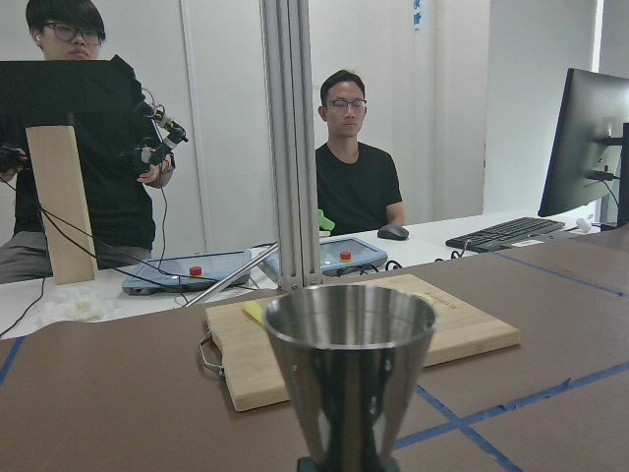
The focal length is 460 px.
I'd like the distance from the camera to the spot at <55, 18>.
Answer:
The depth is 1.35 meters.
Give me the range from the camera to the spot at <170, 124>.
Answer:
Close to 1.23 meters.
Along the viewing direction, how far away is the spot at <284, 341>?
Answer:
0.12 meters, roughly.
Distance, the spot at <384, 375> to the spot at <415, 101>?
Answer:
That's roughly 2.76 meters.
farther from camera: the spot at <384, 375> or the spot at <237, 194>?
Answer:
The spot at <237, 194> lies farther out.
Which would the camera see as farther away: the spot at <415, 101> or the spot at <240, 269>?
Answer:
Looks like the spot at <415, 101>.
I want to know how far the spot at <237, 194> is from the spot at <284, 341>.
Answer:
That's roughly 2.54 meters.
How far would I have to move to get from the spot at <55, 18> to the spot at <240, 269> in a straight line?
Answer:
My estimate is 0.99 meters.
